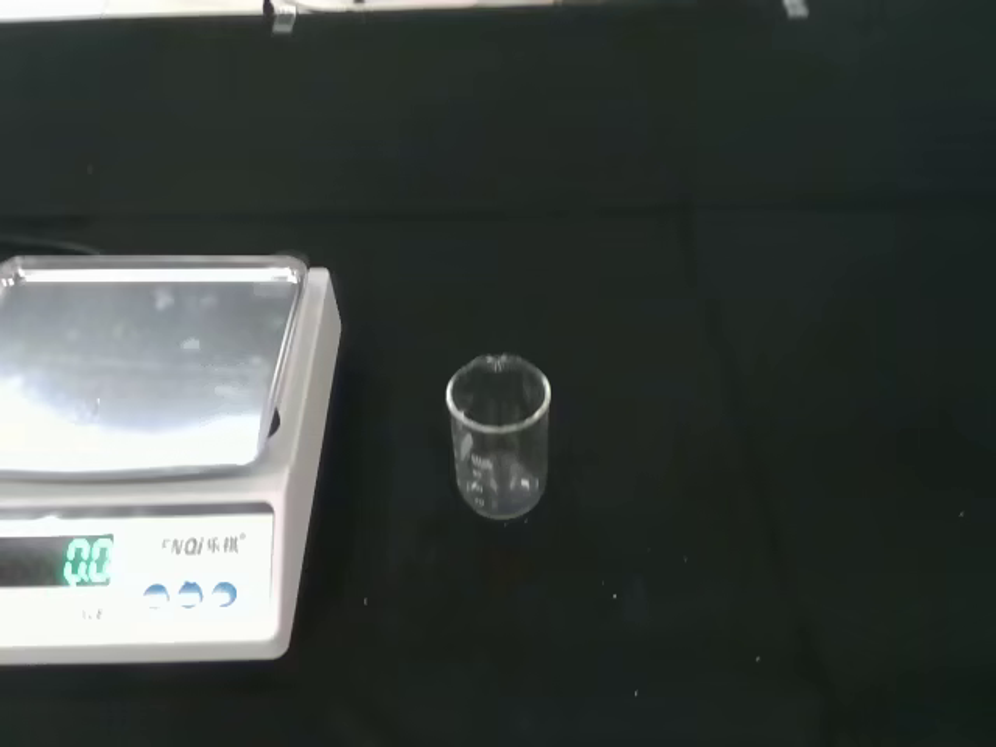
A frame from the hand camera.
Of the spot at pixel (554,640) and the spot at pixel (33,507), the spot at pixel (33,507) is higher.
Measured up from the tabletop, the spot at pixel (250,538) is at 4.3 centimeters.
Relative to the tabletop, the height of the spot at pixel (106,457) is 6.8 centimeters.
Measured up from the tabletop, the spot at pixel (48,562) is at 4.3 centimeters.
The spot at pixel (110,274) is 7.2 centimeters above the tabletop.
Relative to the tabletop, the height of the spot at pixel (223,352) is 6.9 centimeters.
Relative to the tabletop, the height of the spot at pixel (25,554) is 4.6 centimeters.
